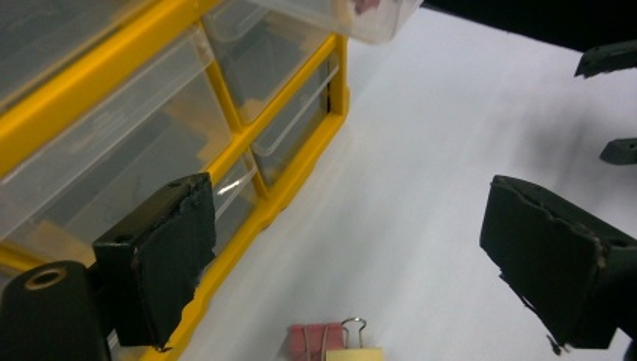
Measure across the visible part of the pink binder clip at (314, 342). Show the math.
Actual span ≈ 4.0 cm
Edge pixels: (290, 342), (343, 342)
Span in the image = 343 − 290 = 53 px
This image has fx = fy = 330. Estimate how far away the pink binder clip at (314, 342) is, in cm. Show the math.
Distance from the camera = focal length × actual span / span in the image = 330 × 4.0 / 53 = 24.9 cm
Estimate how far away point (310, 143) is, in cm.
33.0
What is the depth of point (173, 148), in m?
0.173
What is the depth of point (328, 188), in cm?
33.1
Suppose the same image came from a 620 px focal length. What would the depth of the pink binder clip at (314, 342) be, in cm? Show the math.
Distance from the camera = focal length × actual span / span in the image = 620 × 4.0 / 53 = 46.8 cm
